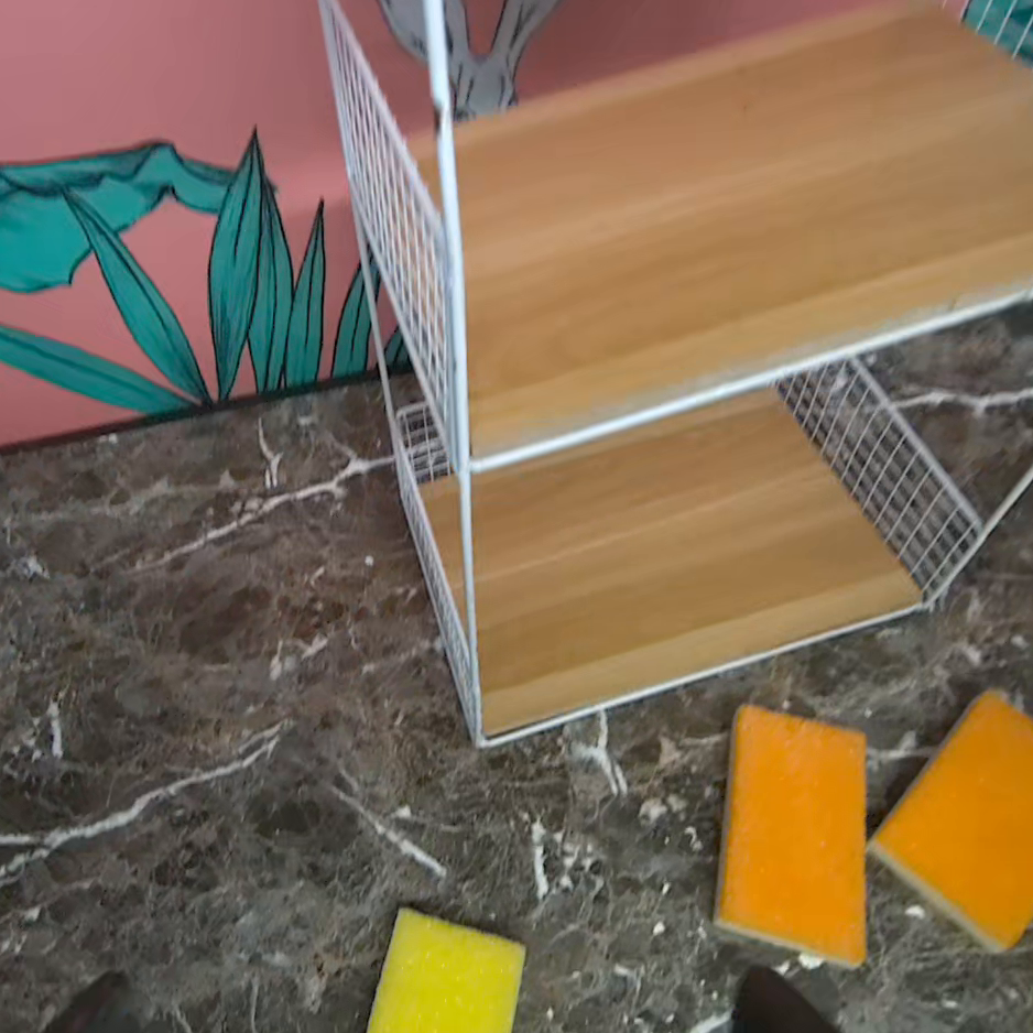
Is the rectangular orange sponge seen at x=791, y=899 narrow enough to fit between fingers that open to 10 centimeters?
yes

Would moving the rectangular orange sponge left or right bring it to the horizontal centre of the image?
left

